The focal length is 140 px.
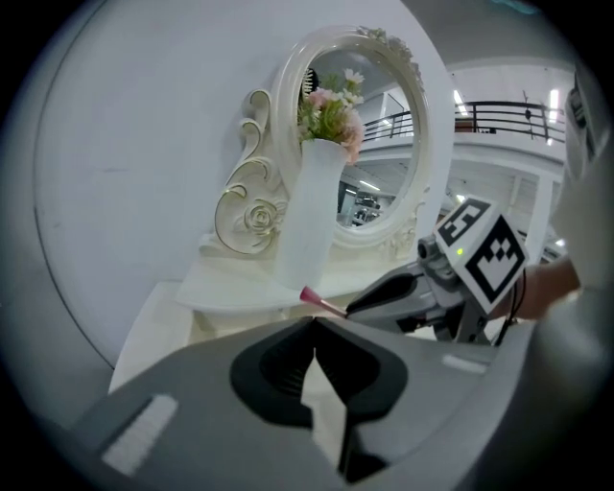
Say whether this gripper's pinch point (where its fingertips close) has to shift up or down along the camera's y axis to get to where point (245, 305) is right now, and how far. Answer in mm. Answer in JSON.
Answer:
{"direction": "down", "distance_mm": 32}

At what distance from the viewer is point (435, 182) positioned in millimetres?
497

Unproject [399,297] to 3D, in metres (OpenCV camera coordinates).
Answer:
(0.094, 0.056, 0.133)

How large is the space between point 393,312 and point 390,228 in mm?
370

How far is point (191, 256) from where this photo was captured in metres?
0.274

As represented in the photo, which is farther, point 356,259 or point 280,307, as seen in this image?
point 356,259

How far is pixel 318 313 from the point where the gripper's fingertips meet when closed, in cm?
23.3

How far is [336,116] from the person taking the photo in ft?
0.506

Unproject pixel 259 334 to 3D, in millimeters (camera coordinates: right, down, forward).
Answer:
(-29, 52, 73)

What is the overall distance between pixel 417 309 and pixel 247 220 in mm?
278

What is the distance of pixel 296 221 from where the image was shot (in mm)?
218

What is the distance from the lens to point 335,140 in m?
0.178

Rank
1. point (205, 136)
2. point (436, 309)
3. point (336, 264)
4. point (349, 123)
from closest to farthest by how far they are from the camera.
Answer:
1. point (436, 309)
2. point (349, 123)
3. point (205, 136)
4. point (336, 264)

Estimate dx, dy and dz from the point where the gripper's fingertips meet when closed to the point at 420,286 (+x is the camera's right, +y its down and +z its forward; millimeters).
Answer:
(106, -10, 15)

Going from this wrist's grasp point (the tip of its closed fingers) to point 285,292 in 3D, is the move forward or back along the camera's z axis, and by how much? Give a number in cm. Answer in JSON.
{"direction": "forward", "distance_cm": 11.9}

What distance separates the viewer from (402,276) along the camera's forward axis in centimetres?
16.0

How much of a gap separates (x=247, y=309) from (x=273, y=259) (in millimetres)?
147

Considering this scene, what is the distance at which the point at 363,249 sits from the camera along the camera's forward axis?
16.31 inches

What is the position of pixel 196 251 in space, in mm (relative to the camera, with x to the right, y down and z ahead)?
(-255, 17, 275)

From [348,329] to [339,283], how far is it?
0.215m

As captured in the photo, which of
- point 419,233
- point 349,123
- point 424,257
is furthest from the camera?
point 419,233

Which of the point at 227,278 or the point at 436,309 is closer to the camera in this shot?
the point at 436,309

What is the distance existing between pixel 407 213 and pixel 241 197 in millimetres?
505

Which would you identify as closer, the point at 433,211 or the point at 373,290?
the point at 373,290

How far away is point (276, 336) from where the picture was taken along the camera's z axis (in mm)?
71

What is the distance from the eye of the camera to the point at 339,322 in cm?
9.6

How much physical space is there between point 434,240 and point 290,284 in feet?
0.703
